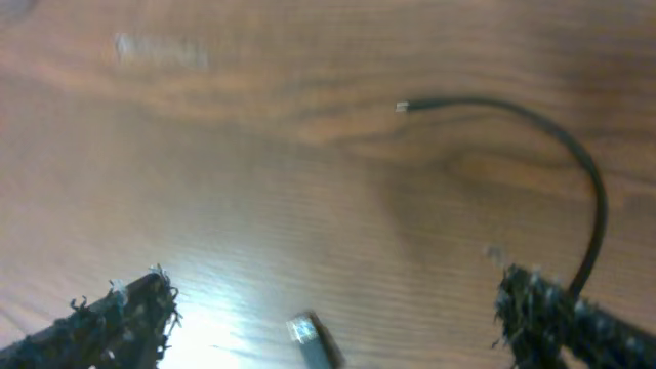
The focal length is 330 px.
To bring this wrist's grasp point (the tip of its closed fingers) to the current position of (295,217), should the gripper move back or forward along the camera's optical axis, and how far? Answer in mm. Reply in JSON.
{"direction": "forward", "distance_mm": 116}

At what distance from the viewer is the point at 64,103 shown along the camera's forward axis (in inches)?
9.59

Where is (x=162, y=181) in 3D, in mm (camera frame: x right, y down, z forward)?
(-111, -1, 225)

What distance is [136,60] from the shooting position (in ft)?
0.791

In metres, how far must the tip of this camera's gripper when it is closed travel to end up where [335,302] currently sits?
0.113

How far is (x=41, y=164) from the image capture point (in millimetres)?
239

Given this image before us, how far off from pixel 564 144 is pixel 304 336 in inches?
7.64

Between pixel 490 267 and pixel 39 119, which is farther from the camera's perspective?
pixel 39 119

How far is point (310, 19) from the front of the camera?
22.9 cm

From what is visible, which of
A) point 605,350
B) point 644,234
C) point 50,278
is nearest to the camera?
point 605,350

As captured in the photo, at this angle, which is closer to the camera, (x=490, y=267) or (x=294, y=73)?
(x=490, y=267)

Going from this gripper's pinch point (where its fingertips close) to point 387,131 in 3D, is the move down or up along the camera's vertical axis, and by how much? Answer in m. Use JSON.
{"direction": "up", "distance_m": 0.067}

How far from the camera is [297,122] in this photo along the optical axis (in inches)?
8.65

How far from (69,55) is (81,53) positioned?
10mm

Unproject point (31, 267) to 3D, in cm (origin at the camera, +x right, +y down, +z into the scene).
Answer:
(-20.3, 5.8, 22.8)

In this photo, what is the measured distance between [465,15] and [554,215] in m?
0.137

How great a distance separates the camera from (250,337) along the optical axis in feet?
0.667

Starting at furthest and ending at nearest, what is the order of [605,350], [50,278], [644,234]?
1. [50,278]
2. [644,234]
3. [605,350]

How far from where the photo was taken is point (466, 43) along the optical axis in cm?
21.3

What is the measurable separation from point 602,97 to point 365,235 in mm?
165

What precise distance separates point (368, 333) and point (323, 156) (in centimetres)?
11.1

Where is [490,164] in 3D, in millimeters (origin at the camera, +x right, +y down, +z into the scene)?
(100, -11, 201)

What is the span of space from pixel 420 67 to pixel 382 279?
136mm

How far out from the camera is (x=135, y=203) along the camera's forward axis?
22.6cm

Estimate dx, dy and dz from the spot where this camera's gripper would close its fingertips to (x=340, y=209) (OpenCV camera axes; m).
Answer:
(0.010, -0.018, 0.114)

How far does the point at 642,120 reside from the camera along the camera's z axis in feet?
0.638

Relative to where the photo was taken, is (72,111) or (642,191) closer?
(642,191)
